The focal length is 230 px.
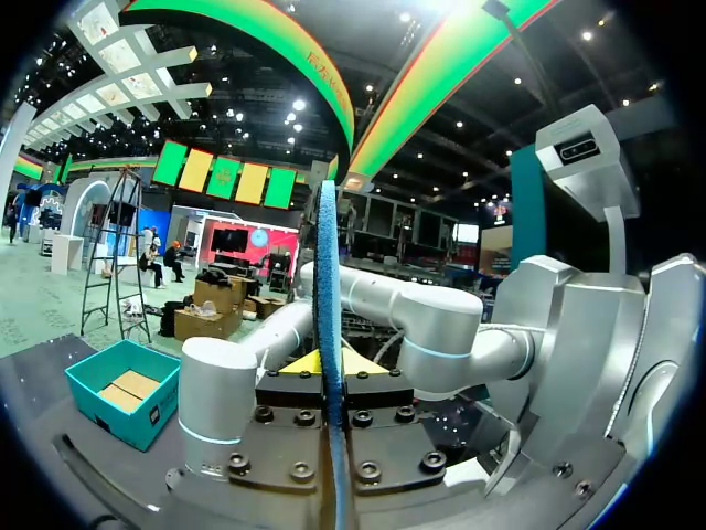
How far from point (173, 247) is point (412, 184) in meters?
7.308

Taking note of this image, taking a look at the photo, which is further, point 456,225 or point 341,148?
point 341,148

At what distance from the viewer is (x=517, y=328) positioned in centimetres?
34.7

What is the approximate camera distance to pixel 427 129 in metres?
5.057

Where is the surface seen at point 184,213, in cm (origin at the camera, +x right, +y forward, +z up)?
(-500.0, 595.6, 157.3)

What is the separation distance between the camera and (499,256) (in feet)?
19.287

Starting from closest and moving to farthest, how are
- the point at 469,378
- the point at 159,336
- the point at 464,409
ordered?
the point at 469,378, the point at 464,409, the point at 159,336

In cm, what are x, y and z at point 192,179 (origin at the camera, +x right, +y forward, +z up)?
(-488.8, 600.0, 271.5)

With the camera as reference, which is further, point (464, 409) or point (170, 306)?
point (170, 306)

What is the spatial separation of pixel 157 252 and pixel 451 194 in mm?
8712

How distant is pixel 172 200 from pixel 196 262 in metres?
2.375

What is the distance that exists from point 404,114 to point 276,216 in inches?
183.39

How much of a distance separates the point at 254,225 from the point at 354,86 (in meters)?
4.653

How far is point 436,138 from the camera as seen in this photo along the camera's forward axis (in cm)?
528.4

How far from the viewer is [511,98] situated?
316.1 cm

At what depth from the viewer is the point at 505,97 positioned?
320.9 centimetres

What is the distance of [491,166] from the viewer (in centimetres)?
560.5

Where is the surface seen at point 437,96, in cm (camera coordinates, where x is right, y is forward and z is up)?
(167.8, 318.5, 302.7)

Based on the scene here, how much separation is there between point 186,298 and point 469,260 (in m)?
7.181

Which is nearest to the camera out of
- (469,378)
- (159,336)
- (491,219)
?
(469,378)

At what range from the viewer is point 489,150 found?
198.25 inches

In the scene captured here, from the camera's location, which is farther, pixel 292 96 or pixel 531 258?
pixel 292 96

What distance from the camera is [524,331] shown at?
1.165ft
